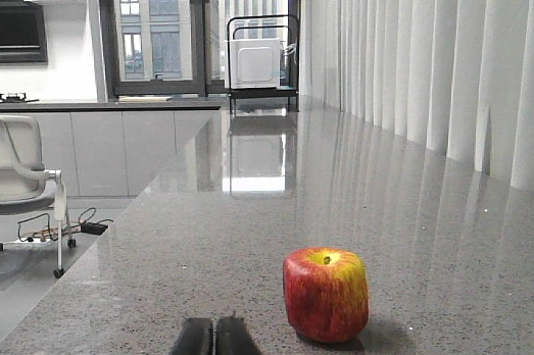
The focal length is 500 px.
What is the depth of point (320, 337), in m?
0.379
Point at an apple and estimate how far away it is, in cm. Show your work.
Position in the image: (324, 280)
Edges: (325, 248), (325, 342)
Size in the image = 342 − 248 = 94 px
Physical size ≈ 7.5 cm
Depth = focal length × physical size / size in the image = 500 × 7.5 / 94 = 39.9 cm
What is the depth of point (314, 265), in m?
0.377
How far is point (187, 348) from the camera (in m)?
0.105
